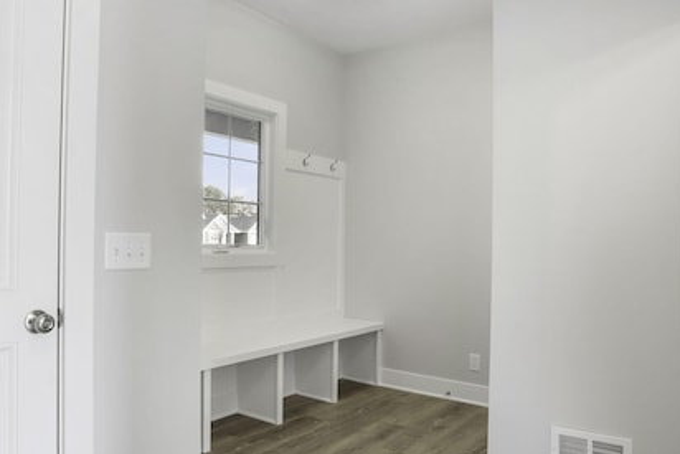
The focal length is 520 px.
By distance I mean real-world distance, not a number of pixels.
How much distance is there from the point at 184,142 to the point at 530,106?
4.66ft

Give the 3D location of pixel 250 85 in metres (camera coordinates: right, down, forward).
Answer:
(-0.63, -0.99, 3.64)

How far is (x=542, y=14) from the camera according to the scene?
2.21m

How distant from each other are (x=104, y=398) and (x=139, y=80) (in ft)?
3.37

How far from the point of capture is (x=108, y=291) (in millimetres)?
1627

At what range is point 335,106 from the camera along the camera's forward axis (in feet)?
14.5

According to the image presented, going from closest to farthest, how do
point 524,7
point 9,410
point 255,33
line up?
point 9,410 → point 524,7 → point 255,33

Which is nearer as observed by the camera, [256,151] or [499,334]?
[499,334]

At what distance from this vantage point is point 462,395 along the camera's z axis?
381 centimetres

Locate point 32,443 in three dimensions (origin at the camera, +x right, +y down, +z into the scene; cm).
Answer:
(-86, 60, 144)

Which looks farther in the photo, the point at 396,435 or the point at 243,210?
the point at 243,210

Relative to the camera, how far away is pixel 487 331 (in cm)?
371

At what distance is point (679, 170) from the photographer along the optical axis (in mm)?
1917

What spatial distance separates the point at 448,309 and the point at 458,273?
0.93 ft

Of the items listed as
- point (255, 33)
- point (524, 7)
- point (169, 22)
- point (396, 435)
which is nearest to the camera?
point (169, 22)

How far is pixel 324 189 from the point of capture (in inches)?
168

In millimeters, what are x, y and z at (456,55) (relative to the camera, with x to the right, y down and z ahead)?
(858, -1271, 3909)

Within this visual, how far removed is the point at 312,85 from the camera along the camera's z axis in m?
4.17

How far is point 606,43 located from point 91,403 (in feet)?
7.33

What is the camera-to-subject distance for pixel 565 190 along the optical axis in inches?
84.2

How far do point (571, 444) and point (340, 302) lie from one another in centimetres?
253

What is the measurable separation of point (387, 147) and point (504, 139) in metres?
2.03

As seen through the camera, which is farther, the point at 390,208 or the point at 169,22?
the point at 390,208
